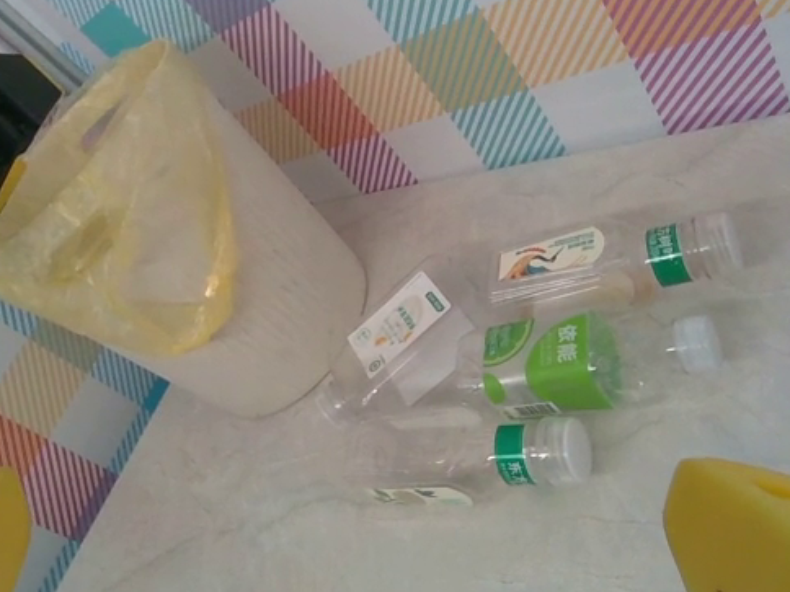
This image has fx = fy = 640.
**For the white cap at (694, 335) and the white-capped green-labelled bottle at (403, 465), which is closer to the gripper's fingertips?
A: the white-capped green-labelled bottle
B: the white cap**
B

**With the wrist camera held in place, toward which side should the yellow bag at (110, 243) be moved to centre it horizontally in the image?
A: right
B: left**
A

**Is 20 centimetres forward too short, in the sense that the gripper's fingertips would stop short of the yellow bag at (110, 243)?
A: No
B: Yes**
B

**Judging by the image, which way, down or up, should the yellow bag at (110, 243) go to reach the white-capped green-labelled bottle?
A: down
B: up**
A

